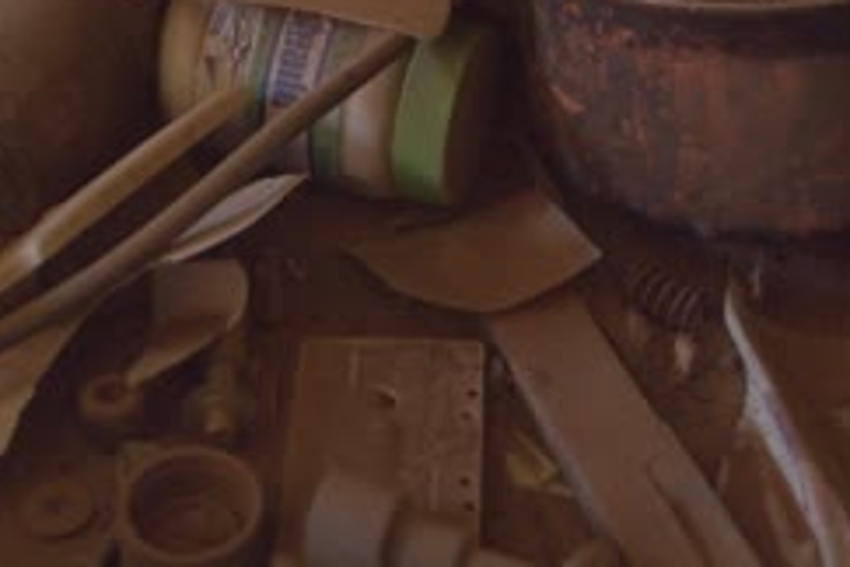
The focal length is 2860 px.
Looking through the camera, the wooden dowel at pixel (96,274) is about one thousand ninety-five millimetres away.
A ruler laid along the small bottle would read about one hundred thirty-four millimetres.
